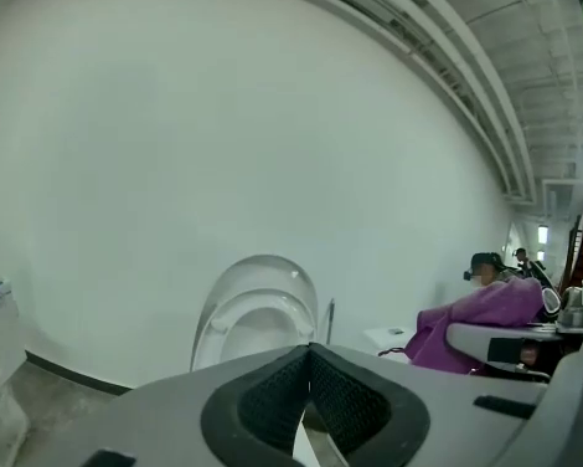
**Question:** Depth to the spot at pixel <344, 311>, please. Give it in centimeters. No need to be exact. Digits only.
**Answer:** 99

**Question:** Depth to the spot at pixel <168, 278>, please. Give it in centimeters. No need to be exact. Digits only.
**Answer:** 70

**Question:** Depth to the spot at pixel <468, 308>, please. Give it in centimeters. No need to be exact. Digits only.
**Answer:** 12

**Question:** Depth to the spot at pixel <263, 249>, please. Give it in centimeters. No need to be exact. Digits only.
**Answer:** 83

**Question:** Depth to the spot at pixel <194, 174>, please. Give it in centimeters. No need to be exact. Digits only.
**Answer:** 72

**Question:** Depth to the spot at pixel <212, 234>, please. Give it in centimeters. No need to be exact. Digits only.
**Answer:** 76

